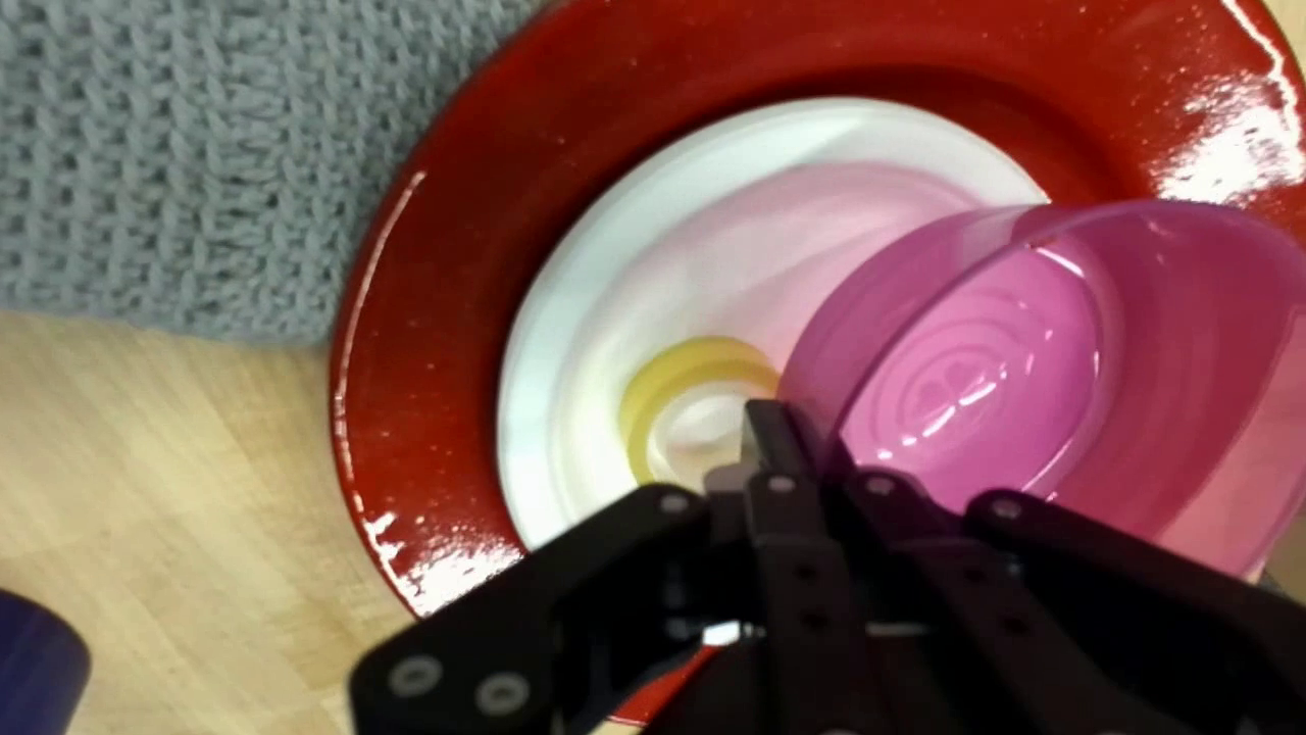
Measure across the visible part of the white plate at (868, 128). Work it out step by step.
Real size ≈ 13.1 cm
Edges: (498, 467), (928, 112)
Size in pixels = sqrt((928 - 498)^2 + (467 - 112)^2) = 558 px
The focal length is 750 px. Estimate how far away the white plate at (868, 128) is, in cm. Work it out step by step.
Depth = focal length * real size / size in pixels = 750 * 13.1 / 558 = 17.6 cm
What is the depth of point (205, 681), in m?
0.253
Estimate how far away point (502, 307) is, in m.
0.176
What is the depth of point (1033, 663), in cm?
8.0
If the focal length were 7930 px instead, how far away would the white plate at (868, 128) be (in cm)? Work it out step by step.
Depth = focal length * real size / size in pixels = 7930 * 13.1 / 558 = 186.2 cm
